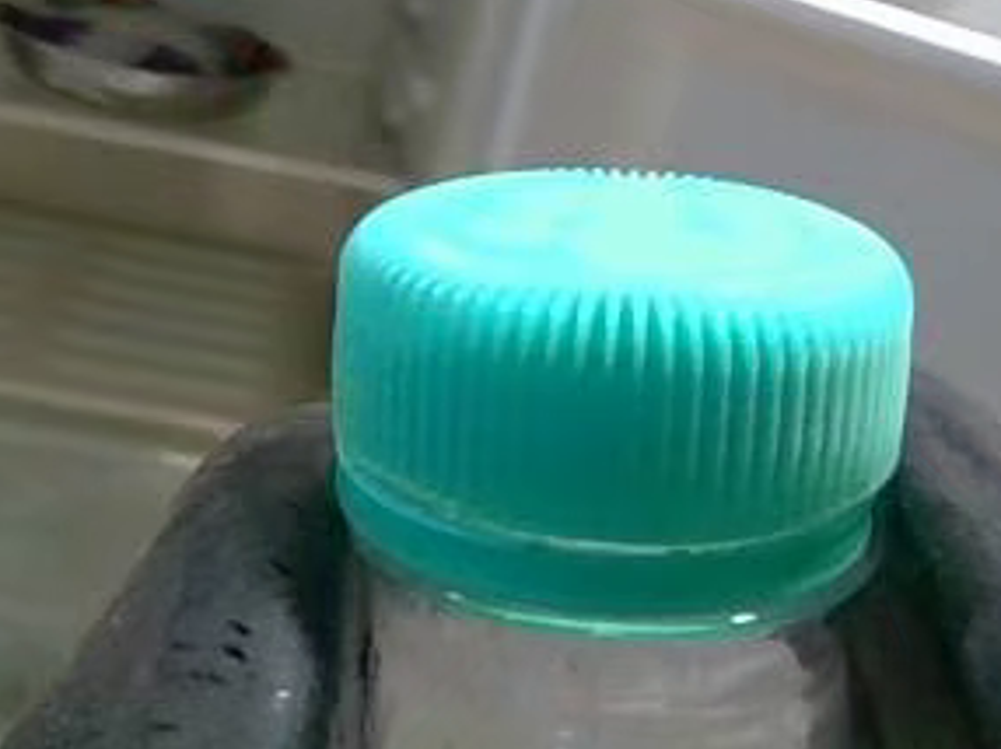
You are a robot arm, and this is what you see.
- Determine whether the teal ribbed cap at [624, 369] is wider than 1 cm.
- yes
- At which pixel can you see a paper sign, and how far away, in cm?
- I can't answer that: there isn't a paper sign in the photo.
